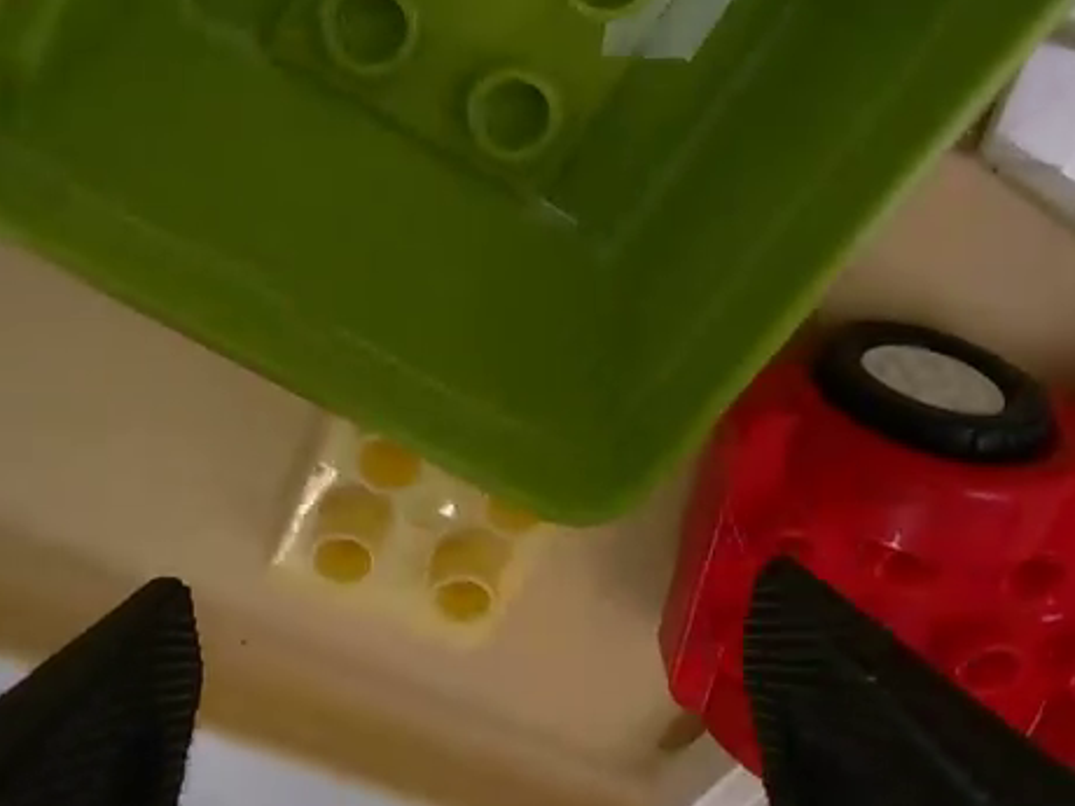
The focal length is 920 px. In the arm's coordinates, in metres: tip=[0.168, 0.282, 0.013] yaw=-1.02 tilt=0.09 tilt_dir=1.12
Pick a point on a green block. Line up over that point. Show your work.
Green block: at (468, 71)
Where the gripper would land: (482, 402)
Error right in the picture ~ -0.001 m
Error up in the picture ~ 0.052 m
Picture right, in the arm's axes = (cos(yaw), sin(yaw)) = (cos(-1.02), sin(-1.02)) = (0.523, -0.852)
Picture up, in the arm's axes = (-sin(yaw), cos(yaw)) = (0.852, 0.523)
Move = error right * picture right + error up * picture up = -0.001 * (0.523, -0.852) + 0.052 * (0.852, 0.523) = (0.044, 0.028) m
New position = tip + move = (0.168, 0.282) + (0.044, 0.028) = (0.212, 0.310) m
Distance to move = sqrt(0.044**2 + 0.028**2) = 0.052 m
Already lined up (within 0.02 m)? 0.052 >= 0.02, so no
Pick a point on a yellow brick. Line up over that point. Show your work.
Yellow brick: at (403, 538)
Where the gripper would land: (482, 402)
Error right in the picture ~ -0.012 m
Error up in the picture ~ -0.017 m
Picture right, in the arm's axes = (cos(yaw), sin(yaw)) = (cos(-1.02), sin(-1.02)) = (0.523, -0.852)
Picture up, in the arm's axes = (-sin(yaw), cos(yaw)) = (0.852, 0.523)
Move = error right * picture right + error up * picture up = -0.012 * (0.523, -0.852) + (-0.017) * (0.852, 0.523) = (-0.021, 0.001) m
New position = tip + move = (0.168, 0.282) + (-0.021, 0.001) = (0.147, 0.283) m
Distance to move = sqrt((-0.021)**2 + 0.001**2) = 0.021 m
Already lined up (within 0.02 m)? 0.021 >= 0.02, so no
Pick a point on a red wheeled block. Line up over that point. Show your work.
Red wheeled block: at (935, 538)
Where the gripper would land: (482, 402)
Error right in the picture ~ 0.058 m
Error up in the picture ~ -0.005 m
Picture right, in the arm's axes = (cos(yaw), sin(yaw)) = (cos(-1.02), sin(-1.02)) = (0.523, -0.852)
Picture up, in the arm's axes = (-sin(yaw), cos(yaw)) = (0.852, 0.523)
Move = error right * picture right + error up * picture up = 0.058 * (0.523, -0.852) + (-0.005) * (0.852, 0.523) = (0.026, -0.052) m
New position = tip + move = (0.168, 0.282) + (0.026, -0.052) = (0.194, 0.230) m
Distance to move = sqrt(0.026**2 + (-0.052)**2) = 0.058 m
Already lined up (within 0.02 m)? 0.058 >= 0.02, so no
